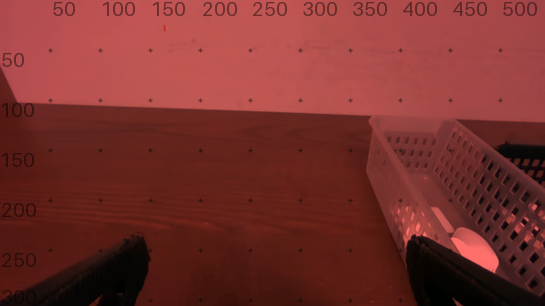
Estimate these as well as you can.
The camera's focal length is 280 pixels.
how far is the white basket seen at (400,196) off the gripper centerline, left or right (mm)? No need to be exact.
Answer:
right by 134 mm
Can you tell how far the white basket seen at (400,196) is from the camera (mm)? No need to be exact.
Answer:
290 mm
